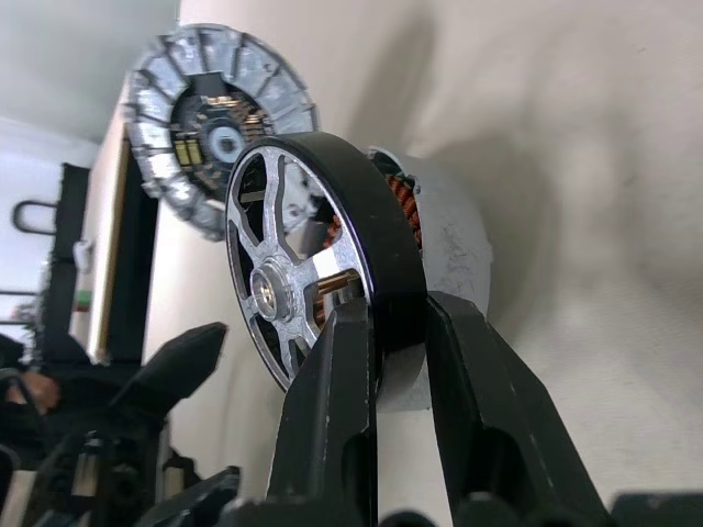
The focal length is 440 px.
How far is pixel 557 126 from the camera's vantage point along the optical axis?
14.1 cm

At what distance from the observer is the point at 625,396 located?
0.393 ft

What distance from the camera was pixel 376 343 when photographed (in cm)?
9.1

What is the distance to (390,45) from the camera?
224mm

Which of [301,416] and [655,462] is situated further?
[655,462]

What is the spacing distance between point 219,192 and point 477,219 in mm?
108

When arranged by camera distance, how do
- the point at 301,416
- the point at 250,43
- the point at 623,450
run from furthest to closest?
the point at 250,43 → the point at 623,450 → the point at 301,416

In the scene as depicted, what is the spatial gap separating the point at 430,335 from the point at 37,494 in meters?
0.181

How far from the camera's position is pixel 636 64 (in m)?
0.123

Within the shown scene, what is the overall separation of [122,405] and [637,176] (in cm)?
24.0

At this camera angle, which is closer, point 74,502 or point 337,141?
point 337,141

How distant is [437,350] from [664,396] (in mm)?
74

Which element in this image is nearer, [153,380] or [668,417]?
[668,417]

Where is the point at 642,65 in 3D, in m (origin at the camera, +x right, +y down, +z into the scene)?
(0.084, -0.058, 0.122)

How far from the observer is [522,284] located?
14.6 centimetres

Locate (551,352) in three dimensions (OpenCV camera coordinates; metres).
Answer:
(0.065, 0.028, 0.137)

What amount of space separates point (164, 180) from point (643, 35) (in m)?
0.176

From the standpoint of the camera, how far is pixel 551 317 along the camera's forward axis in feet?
0.452

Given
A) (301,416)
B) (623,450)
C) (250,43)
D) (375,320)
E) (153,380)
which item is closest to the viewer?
(301,416)

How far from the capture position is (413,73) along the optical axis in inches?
8.16

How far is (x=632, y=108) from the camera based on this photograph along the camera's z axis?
0.123 metres

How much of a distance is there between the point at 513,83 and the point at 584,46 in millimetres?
26

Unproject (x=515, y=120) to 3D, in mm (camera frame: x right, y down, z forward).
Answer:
(60, -53, 154)
